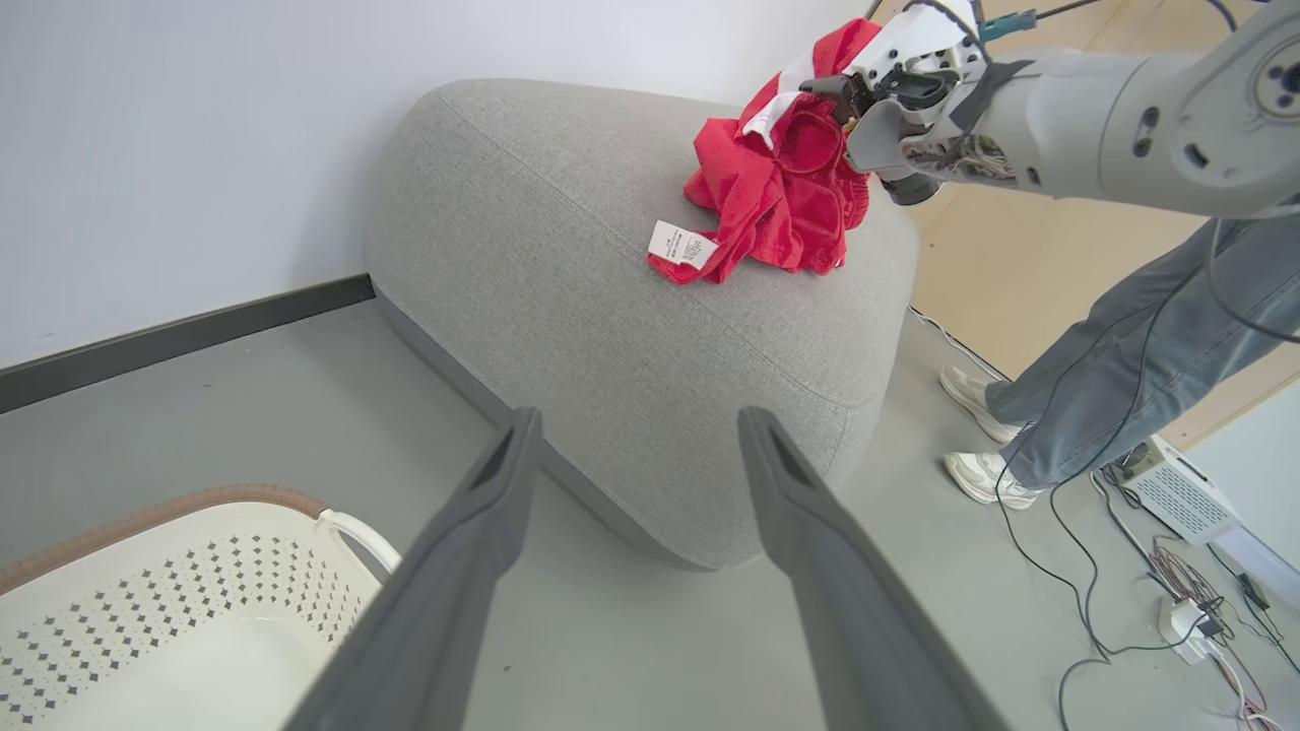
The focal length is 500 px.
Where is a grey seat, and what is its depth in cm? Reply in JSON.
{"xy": [609, 304], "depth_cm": 41.1}
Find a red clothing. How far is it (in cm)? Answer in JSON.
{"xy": [781, 192], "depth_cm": 38.3}
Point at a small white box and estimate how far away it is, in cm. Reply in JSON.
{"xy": [1179, 499], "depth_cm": 146.3}
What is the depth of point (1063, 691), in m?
0.74
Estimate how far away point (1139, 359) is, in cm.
87.2
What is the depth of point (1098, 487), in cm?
143.3
